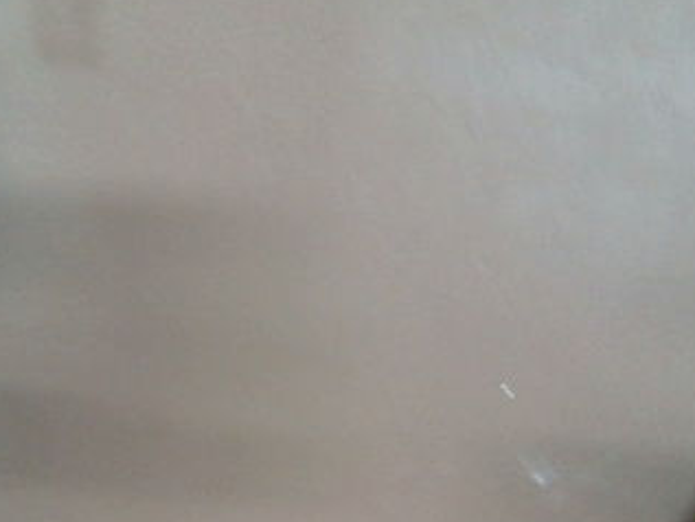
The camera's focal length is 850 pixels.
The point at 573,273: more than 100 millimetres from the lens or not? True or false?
True
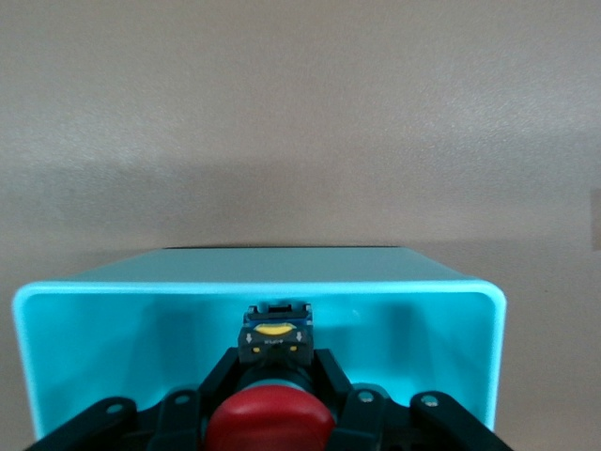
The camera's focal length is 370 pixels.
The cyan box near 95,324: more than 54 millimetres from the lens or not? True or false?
True
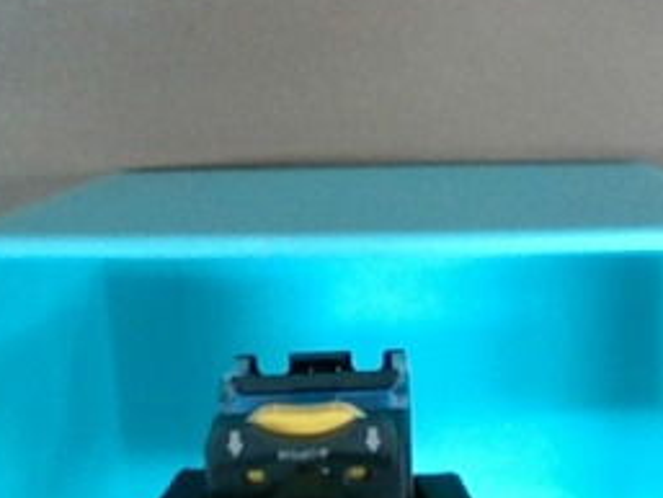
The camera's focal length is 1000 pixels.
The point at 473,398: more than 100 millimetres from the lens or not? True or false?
True
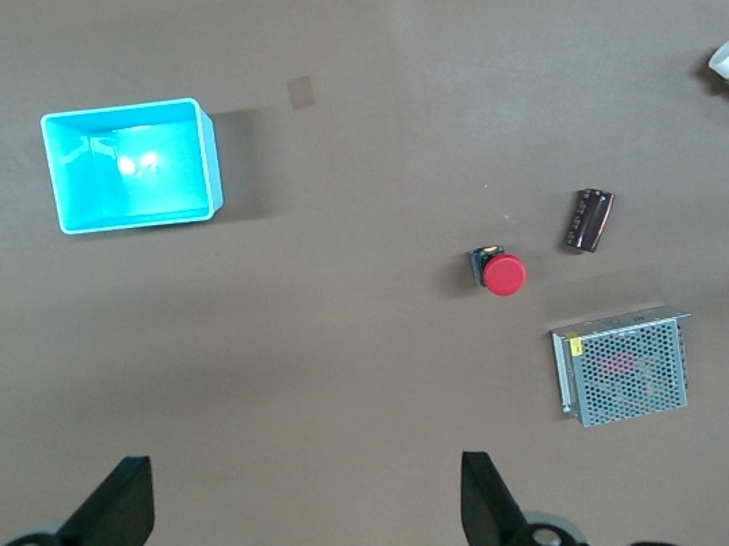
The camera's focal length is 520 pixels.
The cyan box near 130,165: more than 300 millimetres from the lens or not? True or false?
True
